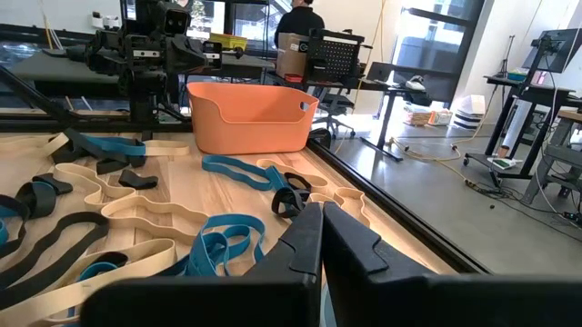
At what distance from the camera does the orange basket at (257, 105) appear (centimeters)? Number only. 76.8
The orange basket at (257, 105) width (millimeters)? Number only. 248
